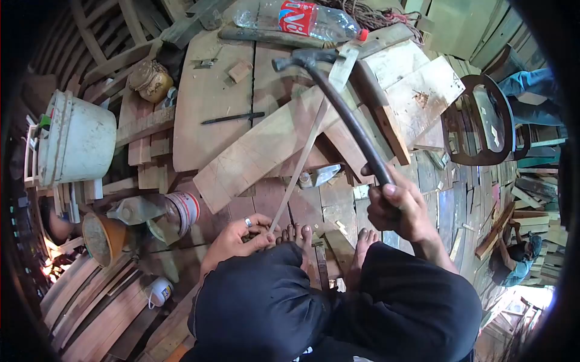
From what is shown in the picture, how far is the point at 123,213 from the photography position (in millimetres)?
519

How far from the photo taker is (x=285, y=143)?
329 millimetres

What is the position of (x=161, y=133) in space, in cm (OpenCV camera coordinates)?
(-39.6, -16.2, 46.8)

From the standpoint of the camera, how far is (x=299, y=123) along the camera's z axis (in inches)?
12.80

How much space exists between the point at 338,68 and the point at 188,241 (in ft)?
4.082

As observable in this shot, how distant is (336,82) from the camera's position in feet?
0.911

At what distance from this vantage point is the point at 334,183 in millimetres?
1013

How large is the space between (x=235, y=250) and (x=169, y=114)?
391mm

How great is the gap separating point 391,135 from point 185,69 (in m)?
0.494

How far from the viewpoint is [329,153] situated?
340 millimetres

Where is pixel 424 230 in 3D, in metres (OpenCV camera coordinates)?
(0.186, 0.062, 0.197)

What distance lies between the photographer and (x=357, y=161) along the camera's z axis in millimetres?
317

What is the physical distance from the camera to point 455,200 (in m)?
0.939

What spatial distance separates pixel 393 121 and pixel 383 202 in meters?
0.166

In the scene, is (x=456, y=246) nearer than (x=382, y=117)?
No

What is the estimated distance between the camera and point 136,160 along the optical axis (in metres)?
0.467

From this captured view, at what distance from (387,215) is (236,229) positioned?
0.231 m

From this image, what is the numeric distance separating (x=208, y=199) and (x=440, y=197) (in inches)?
53.68

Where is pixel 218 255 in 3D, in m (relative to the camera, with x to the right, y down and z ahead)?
(-0.116, 0.119, 0.283)
